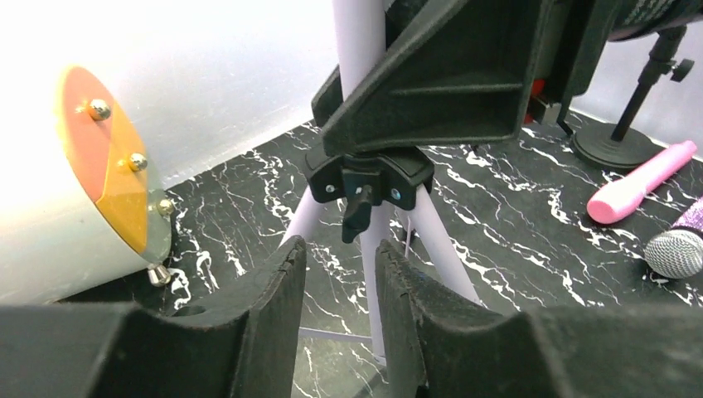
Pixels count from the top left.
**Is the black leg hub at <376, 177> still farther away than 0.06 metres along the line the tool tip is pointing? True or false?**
false

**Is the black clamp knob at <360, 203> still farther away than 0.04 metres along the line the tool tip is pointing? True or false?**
false

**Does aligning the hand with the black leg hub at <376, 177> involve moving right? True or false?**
true

